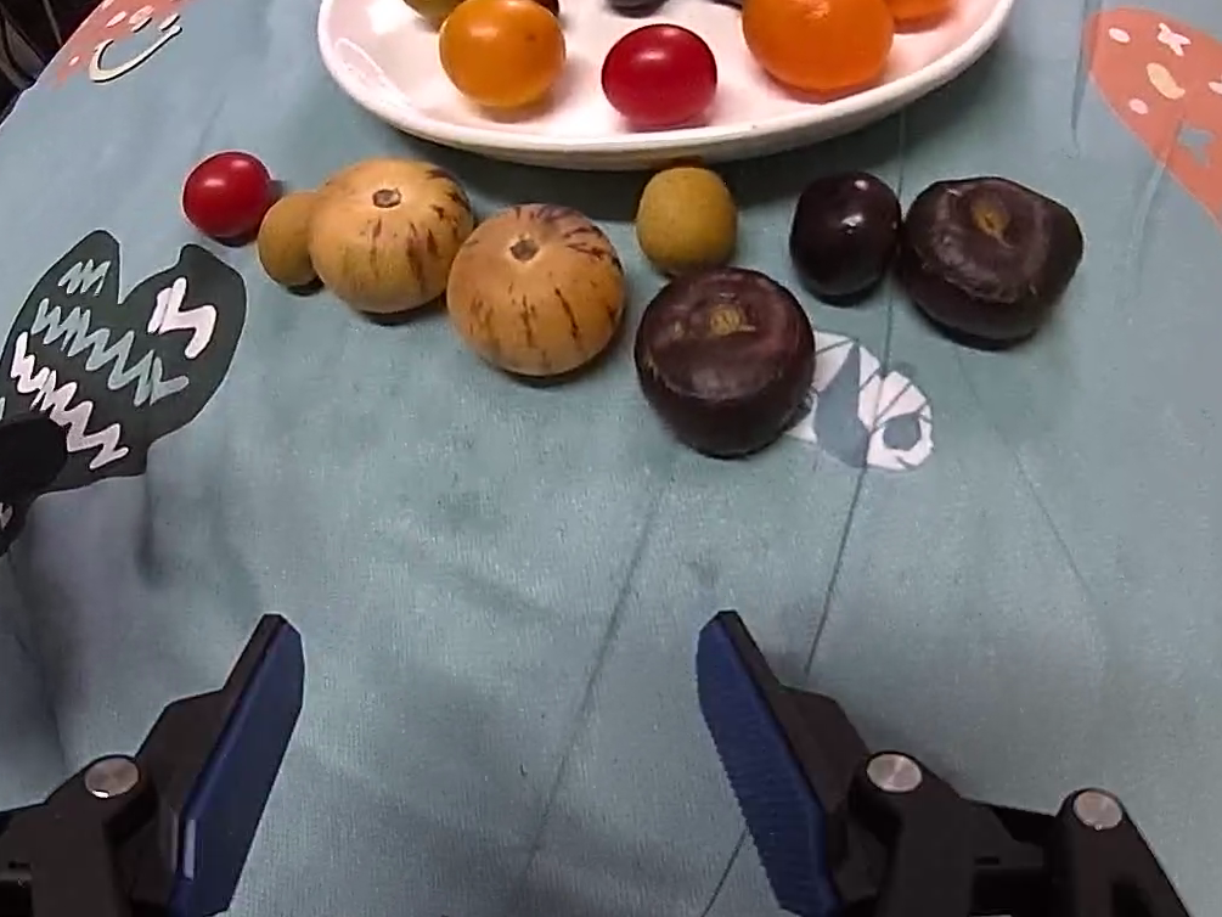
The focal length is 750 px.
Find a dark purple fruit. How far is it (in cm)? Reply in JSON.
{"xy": [720, 342], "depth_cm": 15.4}
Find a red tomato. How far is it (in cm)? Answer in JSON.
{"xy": [226, 193], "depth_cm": 23.2}
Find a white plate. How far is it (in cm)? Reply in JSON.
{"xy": [376, 45], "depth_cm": 24.9}
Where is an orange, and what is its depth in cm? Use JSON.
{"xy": [815, 18], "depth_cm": 16.6}
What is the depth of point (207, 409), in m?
0.211
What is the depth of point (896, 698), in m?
0.128
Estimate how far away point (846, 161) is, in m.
0.182
